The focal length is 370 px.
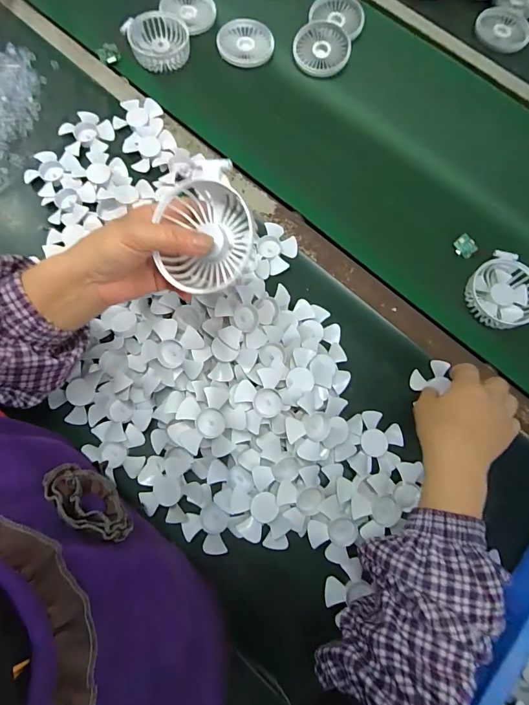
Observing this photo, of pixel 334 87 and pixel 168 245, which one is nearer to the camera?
pixel 168 245

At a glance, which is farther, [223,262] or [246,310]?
[246,310]

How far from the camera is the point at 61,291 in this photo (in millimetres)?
310

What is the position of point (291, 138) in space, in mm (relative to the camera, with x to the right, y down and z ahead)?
(44, -342, 599)

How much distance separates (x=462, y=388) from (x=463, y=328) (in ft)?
0.529

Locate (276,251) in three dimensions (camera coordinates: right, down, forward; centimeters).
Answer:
(1.6, -13.3, 49.5)

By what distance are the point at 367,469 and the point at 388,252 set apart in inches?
12.57

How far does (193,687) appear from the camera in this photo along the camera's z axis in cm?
22.7

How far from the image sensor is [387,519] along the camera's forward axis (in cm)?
39.9

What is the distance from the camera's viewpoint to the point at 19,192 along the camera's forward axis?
0.510 m

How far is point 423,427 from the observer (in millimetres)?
363

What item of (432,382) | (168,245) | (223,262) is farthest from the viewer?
(432,382)

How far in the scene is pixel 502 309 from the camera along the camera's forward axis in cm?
48.4

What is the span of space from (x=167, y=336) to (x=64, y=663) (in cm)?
27.9

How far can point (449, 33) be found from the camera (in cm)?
64.1

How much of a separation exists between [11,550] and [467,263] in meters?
0.571

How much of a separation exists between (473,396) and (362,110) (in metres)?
0.485

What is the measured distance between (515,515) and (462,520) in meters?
0.215

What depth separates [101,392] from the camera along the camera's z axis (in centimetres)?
43.9

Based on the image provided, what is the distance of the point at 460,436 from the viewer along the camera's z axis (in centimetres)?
33.8

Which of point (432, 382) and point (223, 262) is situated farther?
point (432, 382)

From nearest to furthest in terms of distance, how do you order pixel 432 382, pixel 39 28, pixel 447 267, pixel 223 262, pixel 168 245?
pixel 168 245 → pixel 223 262 → pixel 432 382 → pixel 447 267 → pixel 39 28

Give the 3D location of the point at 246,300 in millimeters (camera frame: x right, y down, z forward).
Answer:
(-20, -58, 418)
